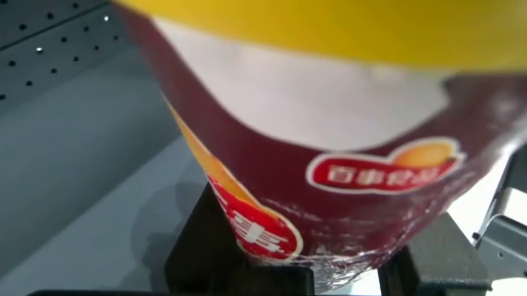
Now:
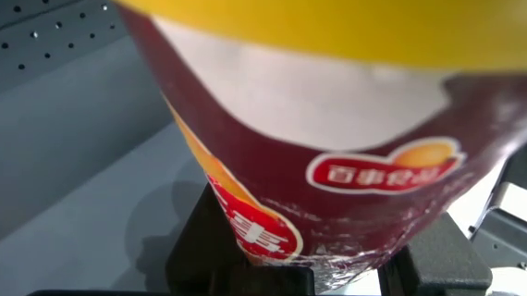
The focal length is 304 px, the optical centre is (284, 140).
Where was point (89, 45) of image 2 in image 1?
[93, 58]
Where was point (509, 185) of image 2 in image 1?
[512, 190]
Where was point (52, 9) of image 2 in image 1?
[56, 25]
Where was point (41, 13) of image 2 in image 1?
[46, 29]
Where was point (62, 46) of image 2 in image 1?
[67, 61]
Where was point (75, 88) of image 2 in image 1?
[81, 103]
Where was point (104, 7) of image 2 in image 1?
[106, 17]
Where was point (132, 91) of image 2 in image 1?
[138, 104]
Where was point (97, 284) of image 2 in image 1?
out of view
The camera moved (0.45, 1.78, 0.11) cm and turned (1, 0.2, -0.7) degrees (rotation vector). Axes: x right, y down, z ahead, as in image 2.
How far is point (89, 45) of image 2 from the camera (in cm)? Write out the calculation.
Same point in image 1: (93, 58)
Lens distortion: small
Without the rotation = (93, 58) rotated by (-1, -0.2, 0.7) degrees = (93, 61)
Disparity in y = 61 − 45 = 16 px
Pixels from centre = 61 − 140 = -79 px
Depth = (focal length × move down − pixels from centre × move ahead) ÷ disparity = (304 × 1.78 − (-79) × 0.11) ÷ 16 = (541.12 − (-8.69)) ÷ 16 = 549.81 ÷ 16 = 34.4 cm
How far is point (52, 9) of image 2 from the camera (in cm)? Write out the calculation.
Same point in image 1: (56, 25)
Lens distortion: small
Without the rotation = (56, 25) rotated by (-1, -0.2, 0.7) degrees = (57, 28)
Disparity in y = 28 − 9 = 19 px
Pixels from centre = 28 − 140 = -112 px
Depth = (focal length × move down − pixels from centre × move ahead) ÷ disparity = (304 × 1.78 − (-112) × 0.11) ÷ 19 = (541.12 − (-12.32)) ÷ 19 = 553.44 ÷ 19 = 29.1 cm
